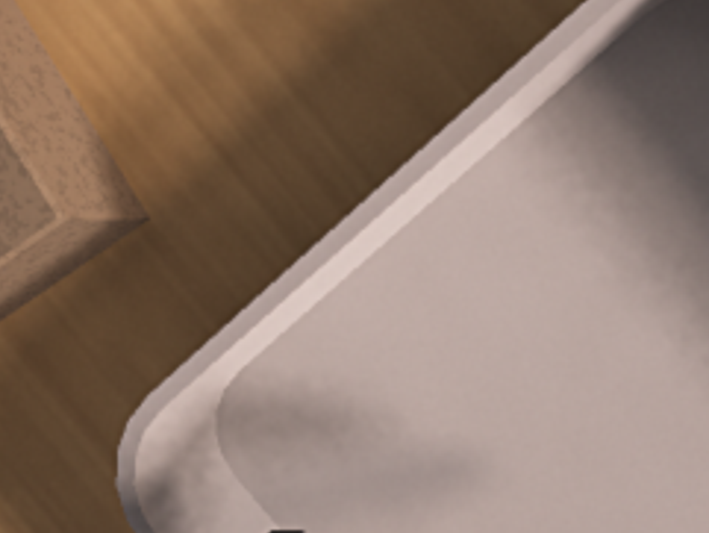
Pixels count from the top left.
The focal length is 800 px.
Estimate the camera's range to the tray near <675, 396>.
5.2 inches
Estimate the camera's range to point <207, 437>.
5.9 inches
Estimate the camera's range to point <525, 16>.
5.4 inches
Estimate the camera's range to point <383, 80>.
5.6 inches
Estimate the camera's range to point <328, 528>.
5.8 inches
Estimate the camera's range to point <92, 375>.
6.3 inches
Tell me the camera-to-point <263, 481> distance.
5.9 inches
